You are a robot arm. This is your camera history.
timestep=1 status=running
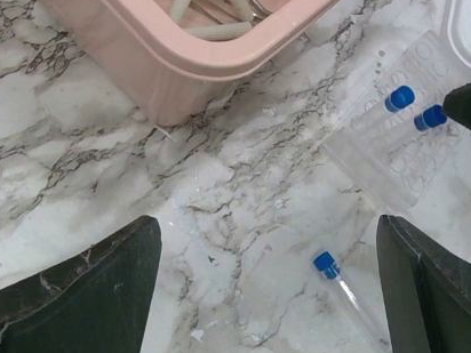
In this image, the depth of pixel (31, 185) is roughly 30.8 centimetres.
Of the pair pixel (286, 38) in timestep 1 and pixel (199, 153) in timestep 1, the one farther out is pixel (199, 153) in timestep 1.
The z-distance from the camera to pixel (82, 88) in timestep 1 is 33.1 centimetres.
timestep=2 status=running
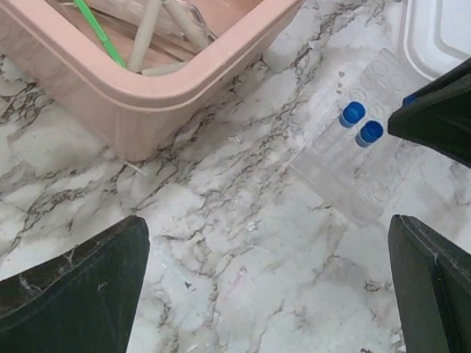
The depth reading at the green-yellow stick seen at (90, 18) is 34.1 centimetres.
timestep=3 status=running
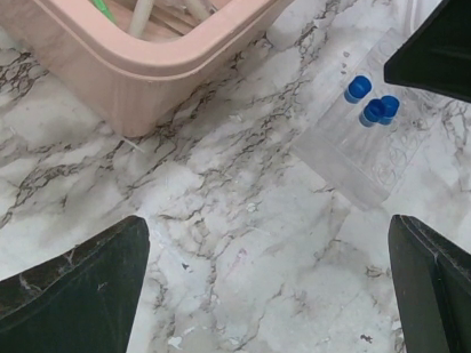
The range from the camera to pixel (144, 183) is 33.7 centimetres.
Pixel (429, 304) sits 10.6 centimetres from the camera.
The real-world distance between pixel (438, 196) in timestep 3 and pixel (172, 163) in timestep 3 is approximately 21.6 centimetres.
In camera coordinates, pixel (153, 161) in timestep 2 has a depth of 36.2 centimetres.
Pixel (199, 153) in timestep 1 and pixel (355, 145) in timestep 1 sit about 12.0 centimetres from each other.
